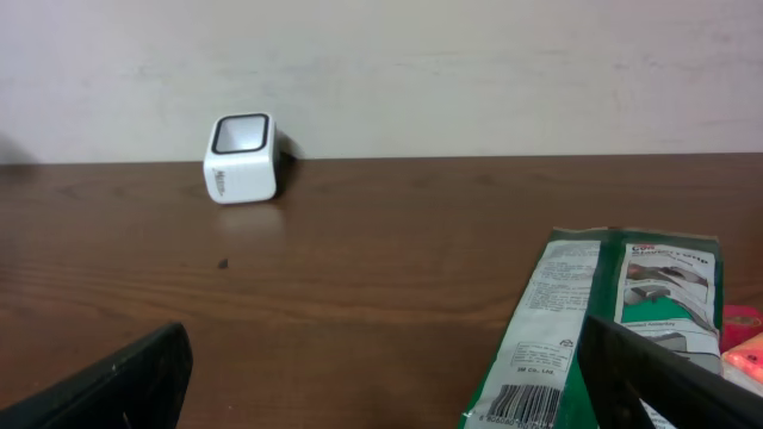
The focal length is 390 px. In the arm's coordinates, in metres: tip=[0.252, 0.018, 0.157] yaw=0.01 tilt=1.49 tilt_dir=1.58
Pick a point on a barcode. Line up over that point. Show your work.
Barcode: at (525, 409)
Where the gripper would land: below the image
Error right in the image ≈ 0.075 m
Error up in the image ≈ 0.070 m
Image right, in the arm's axes = (cos(yaw), sin(yaw)) = (cos(0.01), sin(0.01)) = (1.000, 0.010)
Image up, in the arm's axes = (-sin(yaw), cos(yaw)) = (-0.010, 1.000)
Move = error right × image right + error up × image up = 0.075 × (1.000, 0.010) + 0.070 × (-0.010, 1.000) = (0.074, 0.071) m
Target = tip + move = (0.252, 0.018) + (0.074, 0.071) = (0.326, 0.089) m
Length of the move = √(0.074² + 0.071²) = 0.103 m
Already lined up (within 0.02 m)? 0.103 ≥ 0.02, so no
